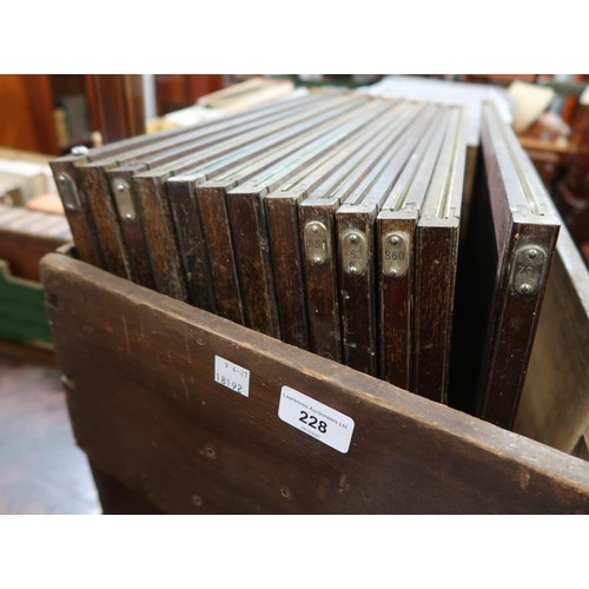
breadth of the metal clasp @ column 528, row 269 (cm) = 2
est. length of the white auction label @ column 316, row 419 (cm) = 5
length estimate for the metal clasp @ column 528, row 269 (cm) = 3
